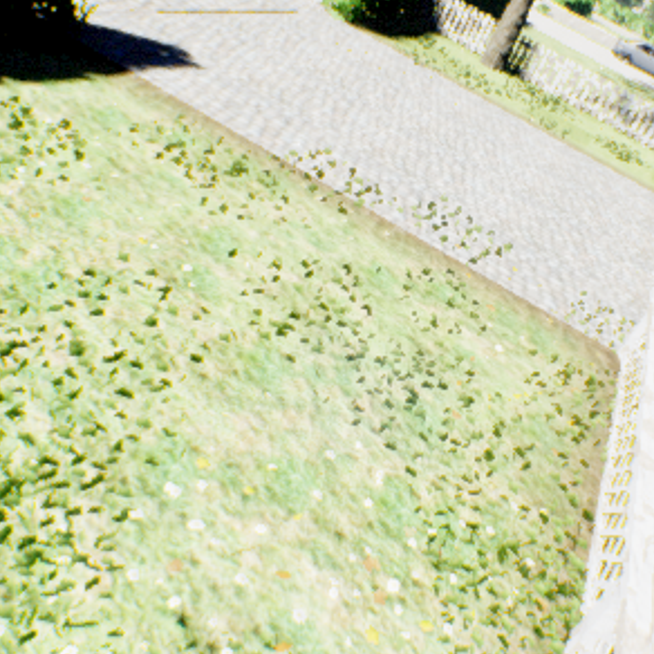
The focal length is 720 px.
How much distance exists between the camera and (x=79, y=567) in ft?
15.1

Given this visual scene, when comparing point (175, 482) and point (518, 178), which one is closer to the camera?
point (175, 482)

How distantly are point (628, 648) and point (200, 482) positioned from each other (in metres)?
2.95

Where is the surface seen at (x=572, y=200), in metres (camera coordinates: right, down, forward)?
(5.10, -2.63, 14.06)

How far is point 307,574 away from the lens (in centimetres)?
503

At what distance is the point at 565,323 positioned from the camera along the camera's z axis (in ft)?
30.9

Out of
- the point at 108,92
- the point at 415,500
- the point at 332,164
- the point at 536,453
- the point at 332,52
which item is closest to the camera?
the point at 415,500

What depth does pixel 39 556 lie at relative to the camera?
4558 millimetres

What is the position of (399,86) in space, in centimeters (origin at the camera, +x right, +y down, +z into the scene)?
(173, -558, 1606)

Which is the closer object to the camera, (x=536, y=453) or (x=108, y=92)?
(x=536, y=453)

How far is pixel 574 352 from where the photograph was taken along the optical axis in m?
8.83

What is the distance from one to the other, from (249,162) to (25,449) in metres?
5.70

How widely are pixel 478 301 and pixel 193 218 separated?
3.60 m

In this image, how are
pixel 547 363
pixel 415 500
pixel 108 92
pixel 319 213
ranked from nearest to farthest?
pixel 415 500 < pixel 547 363 < pixel 319 213 < pixel 108 92

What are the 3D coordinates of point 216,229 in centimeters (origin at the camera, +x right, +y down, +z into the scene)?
(-117, -111, 816)

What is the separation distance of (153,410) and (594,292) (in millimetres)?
7408

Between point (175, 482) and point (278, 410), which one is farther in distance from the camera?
point (278, 410)

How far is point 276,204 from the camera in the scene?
9006 millimetres

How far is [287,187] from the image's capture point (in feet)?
31.7

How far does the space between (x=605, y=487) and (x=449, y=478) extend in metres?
1.70

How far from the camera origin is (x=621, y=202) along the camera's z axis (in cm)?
1535

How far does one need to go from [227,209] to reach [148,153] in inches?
51.7

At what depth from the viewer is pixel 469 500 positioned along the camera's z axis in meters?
6.09
